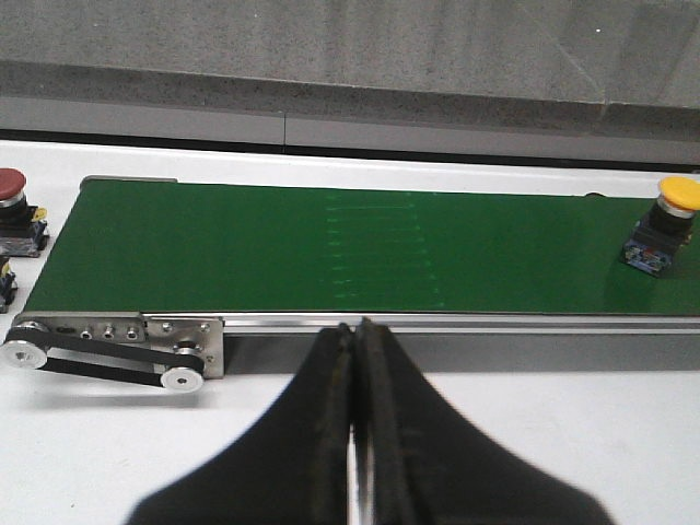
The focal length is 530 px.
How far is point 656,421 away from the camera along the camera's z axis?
41.3 cm

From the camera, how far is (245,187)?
0.473 metres

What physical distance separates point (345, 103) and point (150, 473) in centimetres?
41.5

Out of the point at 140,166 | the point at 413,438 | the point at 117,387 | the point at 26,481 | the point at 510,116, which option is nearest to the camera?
the point at 413,438

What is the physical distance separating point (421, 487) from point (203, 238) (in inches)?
14.94

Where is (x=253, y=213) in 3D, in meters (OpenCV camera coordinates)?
(-0.082, -0.020, 0.449)

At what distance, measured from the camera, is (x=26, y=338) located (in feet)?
1.086

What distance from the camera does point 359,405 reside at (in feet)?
0.355

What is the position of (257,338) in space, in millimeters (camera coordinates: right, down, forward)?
(-76, 82, 439)

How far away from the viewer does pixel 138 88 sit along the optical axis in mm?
577

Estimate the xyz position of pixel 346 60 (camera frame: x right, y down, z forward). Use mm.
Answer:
(-6, -209, 635)

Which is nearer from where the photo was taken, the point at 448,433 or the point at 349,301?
the point at 448,433

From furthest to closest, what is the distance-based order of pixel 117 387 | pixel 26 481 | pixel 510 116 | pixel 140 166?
1. pixel 510 116
2. pixel 140 166
3. pixel 117 387
4. pixel 26 481

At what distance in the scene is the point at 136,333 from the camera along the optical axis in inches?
14.14

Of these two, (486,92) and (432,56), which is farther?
(432,56)

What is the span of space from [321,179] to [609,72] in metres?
0.398

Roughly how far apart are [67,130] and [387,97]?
36.6 cm

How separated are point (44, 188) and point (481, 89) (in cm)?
47.9

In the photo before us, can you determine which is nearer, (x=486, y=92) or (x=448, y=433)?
(x=448, y=433)

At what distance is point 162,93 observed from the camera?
584 millimetres

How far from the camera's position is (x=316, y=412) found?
8.1 centimetres

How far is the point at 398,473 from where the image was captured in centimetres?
6.8

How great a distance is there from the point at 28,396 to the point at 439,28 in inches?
25.53
